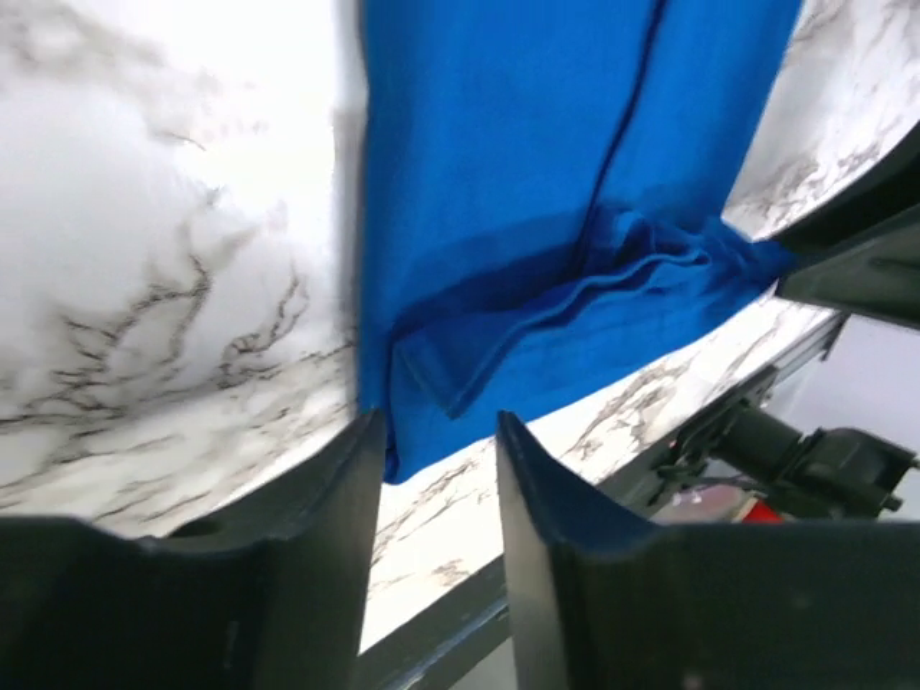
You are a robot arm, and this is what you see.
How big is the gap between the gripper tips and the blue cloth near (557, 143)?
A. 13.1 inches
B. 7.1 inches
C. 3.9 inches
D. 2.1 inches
C
